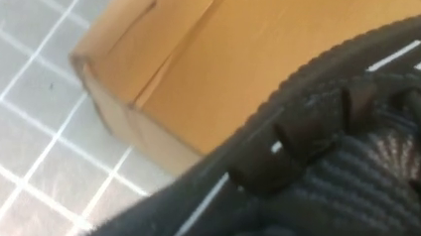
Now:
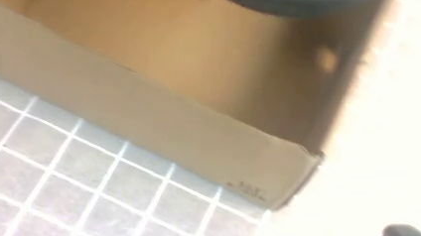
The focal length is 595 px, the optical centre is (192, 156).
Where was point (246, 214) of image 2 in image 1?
out of view
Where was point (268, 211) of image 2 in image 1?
out of view
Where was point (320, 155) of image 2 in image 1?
out of view
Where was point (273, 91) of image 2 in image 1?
out of view
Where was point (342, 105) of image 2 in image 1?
out of view
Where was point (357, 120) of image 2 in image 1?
out of view
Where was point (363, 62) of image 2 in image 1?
out of view
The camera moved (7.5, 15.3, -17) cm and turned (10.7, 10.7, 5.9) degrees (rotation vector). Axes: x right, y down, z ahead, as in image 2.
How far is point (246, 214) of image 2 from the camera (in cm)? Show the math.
Same point in image 1: out of view, so can't triangulate
Depth ≈ 53.1 cm
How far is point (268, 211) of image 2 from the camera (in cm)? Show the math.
Same point in image 1: out of view, so can't triangulate
Depth ≈ 53.5 cm
